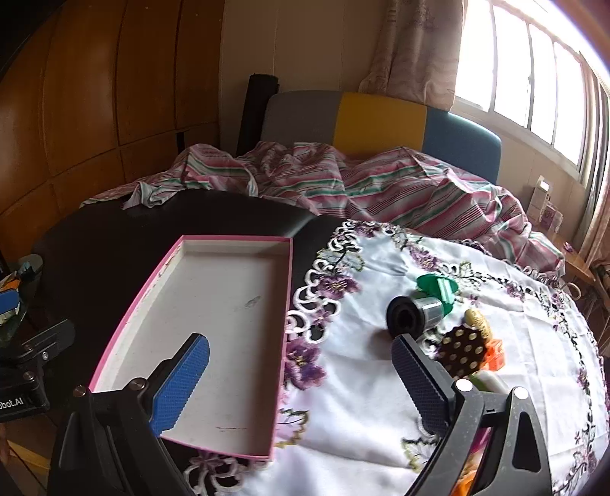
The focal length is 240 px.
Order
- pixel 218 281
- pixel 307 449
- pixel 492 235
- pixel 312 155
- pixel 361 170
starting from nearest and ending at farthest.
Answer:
pixel 307 449 → pixel 218 281 → pixel 492 235 → pixel 361 170 → pixel 312 155

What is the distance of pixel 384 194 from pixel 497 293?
44.1 cm

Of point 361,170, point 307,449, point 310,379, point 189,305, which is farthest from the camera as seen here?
point 361,170

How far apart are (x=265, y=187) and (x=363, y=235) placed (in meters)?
0.436

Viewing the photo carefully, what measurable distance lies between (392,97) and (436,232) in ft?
2.374

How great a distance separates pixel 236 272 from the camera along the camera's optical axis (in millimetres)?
333

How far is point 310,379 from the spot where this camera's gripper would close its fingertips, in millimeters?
113

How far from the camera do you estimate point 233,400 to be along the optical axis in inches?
7.37

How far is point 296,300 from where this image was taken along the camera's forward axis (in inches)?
11.76

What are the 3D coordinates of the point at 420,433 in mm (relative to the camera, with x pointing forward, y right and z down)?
(165, 119, 164)

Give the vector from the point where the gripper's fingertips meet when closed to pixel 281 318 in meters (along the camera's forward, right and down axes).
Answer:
(0.140, -0.023, 0.024)

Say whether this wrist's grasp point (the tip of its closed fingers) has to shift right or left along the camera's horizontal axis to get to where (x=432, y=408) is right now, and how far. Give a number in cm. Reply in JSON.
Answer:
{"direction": "right", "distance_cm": 4.6}

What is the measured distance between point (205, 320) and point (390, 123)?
38.20 inches

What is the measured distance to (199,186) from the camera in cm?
63.1

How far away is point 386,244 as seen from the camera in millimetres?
426

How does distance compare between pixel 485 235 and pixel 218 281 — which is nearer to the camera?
pixel 218 281

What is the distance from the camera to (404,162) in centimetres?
67.3

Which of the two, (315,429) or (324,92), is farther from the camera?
(324,92)

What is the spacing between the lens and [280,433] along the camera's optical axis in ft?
0.544

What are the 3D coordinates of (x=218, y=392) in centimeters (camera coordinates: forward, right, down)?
(19.1, -7.8, 12.0)

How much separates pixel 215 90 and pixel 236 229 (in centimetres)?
136.3

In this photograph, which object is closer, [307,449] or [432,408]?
[432,408]

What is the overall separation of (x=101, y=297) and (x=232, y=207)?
0.358 metres

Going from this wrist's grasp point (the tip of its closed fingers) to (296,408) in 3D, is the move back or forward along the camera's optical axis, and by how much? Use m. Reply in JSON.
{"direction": "forward", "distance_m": 0.059}

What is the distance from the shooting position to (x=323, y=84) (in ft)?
3.220

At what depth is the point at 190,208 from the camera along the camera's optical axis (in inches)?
20.78

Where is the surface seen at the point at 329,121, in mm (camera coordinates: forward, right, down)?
(873, 128, -632)
